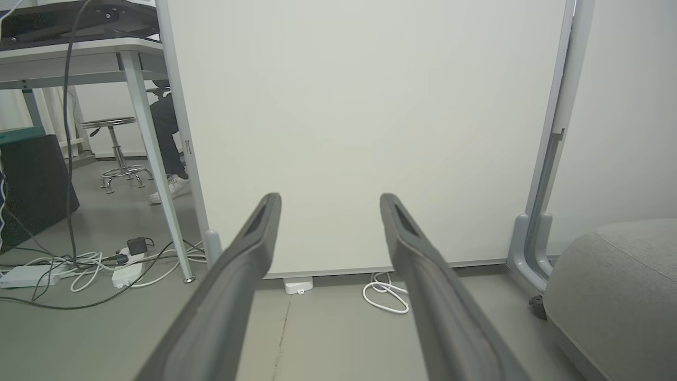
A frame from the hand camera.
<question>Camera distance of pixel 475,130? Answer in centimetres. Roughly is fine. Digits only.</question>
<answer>70</answer>
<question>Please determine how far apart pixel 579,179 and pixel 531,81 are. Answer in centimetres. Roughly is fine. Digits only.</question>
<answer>36</answer>
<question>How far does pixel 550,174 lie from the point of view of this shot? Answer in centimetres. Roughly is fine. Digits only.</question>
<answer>75</answer>
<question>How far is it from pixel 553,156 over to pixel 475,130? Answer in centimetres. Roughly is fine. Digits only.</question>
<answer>27</answer>
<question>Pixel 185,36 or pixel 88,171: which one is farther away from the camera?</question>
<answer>pixel 88,171</answer>
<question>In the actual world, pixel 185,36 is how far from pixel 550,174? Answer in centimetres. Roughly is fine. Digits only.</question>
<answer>105</answer>
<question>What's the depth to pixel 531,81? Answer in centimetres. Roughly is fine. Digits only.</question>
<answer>66</answer>
